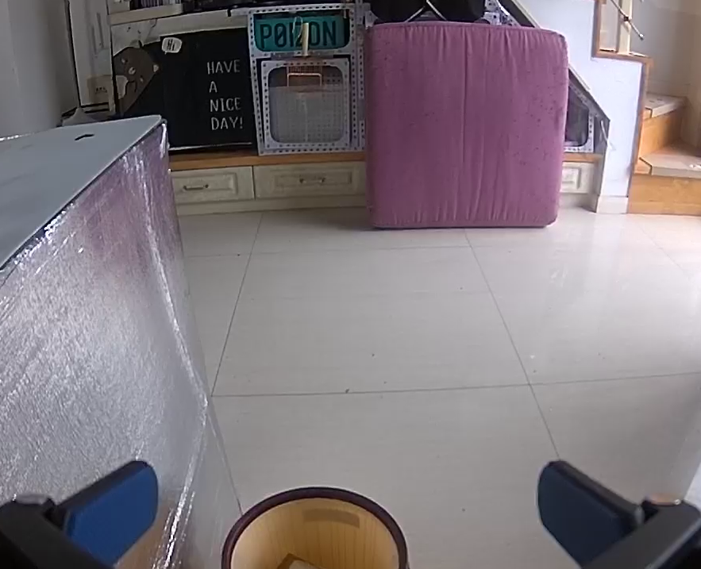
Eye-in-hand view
Prompt: Tell me how far into the scene the point at (x=320, y=155) sits, measured from the camera.
Response: 2.34m, roughly.

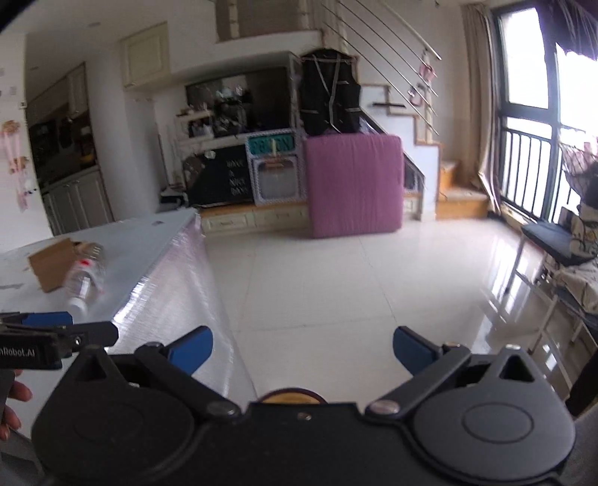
Prompt: Tell me how far into the scene the point at (x=455, y=252) sits, measured from the camera.
Response: 1.85m, roughly.

